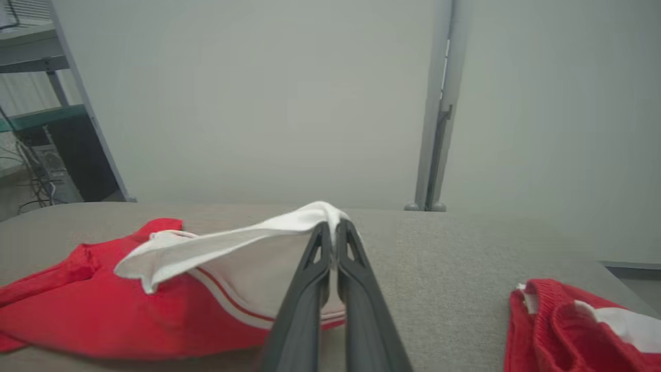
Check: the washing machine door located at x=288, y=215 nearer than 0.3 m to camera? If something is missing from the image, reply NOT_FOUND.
NOT_FOUND

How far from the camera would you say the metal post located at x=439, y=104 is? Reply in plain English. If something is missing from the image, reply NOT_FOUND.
Maybe 0.612 m.

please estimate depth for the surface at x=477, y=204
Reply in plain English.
It's 0.701 m away.

